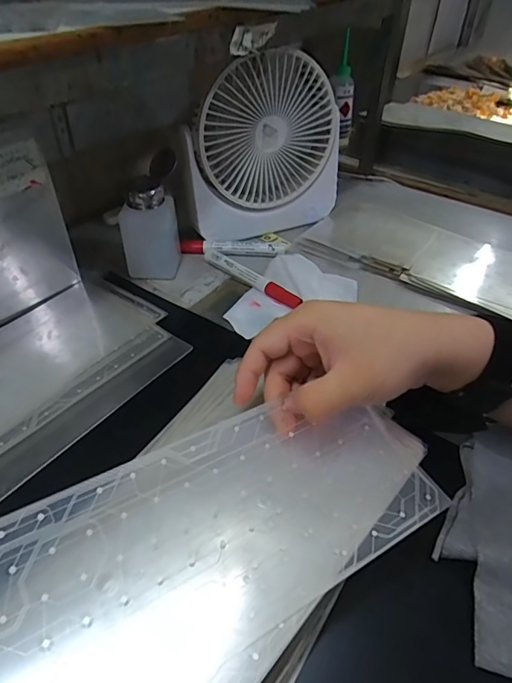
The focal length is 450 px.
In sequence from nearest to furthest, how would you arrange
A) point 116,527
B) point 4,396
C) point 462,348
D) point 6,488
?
point 116,527, point 462,348, point 6,488, point 4,396

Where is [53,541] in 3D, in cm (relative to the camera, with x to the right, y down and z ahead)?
(-10.4, 10.3, 23.2)

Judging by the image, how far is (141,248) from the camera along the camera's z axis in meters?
0.478

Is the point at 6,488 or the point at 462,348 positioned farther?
the point at 6,488

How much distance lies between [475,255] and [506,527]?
1.137ft

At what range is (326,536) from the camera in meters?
0.259

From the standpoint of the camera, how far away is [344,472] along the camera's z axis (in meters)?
0.287

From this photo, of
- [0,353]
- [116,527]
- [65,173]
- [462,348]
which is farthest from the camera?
[65,173]

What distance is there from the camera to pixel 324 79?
49.8 cm

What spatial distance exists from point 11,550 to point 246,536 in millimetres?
122

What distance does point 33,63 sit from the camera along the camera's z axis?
0.245 metres

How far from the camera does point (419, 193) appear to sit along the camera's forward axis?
0.683 m

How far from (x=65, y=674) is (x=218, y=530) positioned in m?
0.095

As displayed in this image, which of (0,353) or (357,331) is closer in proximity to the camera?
(357,331)

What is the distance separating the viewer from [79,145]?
59.8 centimetres

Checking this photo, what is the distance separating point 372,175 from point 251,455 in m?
0.585

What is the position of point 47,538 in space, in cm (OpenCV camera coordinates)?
(-10.7, 10.1, 23.2)

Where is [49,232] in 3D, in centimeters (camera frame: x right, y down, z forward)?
(-20.3, -10.7, 44.3)

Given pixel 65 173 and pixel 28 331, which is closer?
pixel 28 331

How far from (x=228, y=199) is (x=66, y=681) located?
0.465 m

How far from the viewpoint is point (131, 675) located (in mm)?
209

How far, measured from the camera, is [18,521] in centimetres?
22.9

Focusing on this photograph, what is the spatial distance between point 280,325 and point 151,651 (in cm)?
18.7
